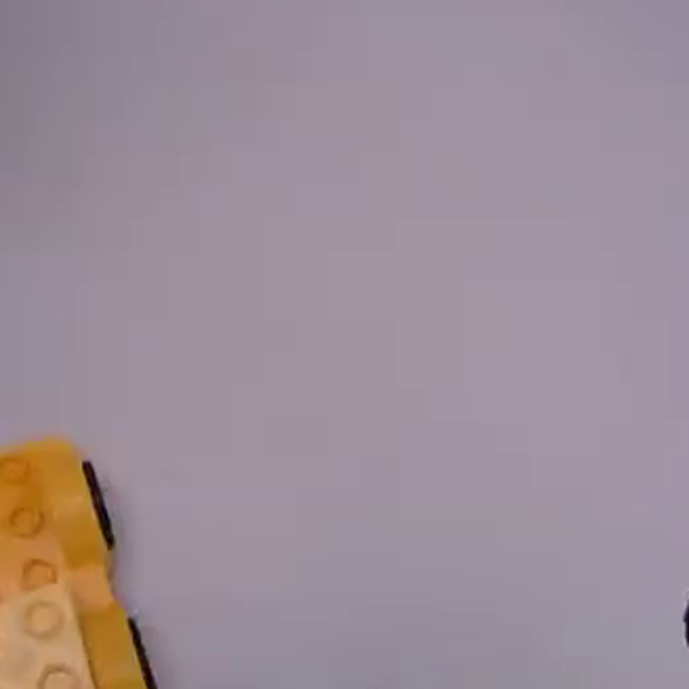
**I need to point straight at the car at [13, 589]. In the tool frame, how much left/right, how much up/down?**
Left by 0.077 metres, down by 0.092 metres

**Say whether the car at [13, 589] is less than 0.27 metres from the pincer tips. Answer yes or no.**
Yes

